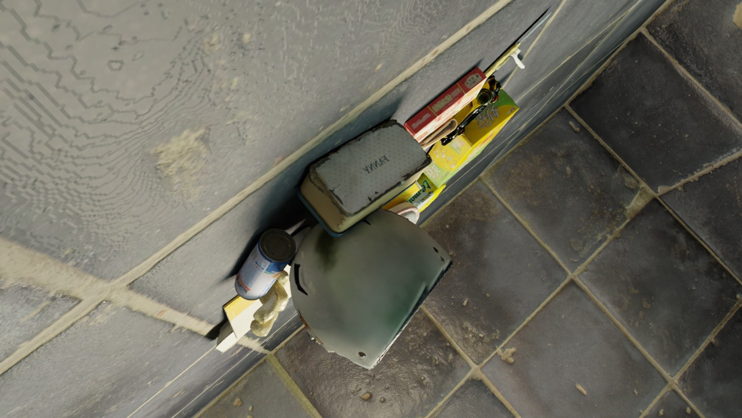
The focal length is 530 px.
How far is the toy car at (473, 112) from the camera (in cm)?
97.6
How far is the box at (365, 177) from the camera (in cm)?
68.2
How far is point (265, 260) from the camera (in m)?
0.749
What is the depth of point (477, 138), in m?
1.118
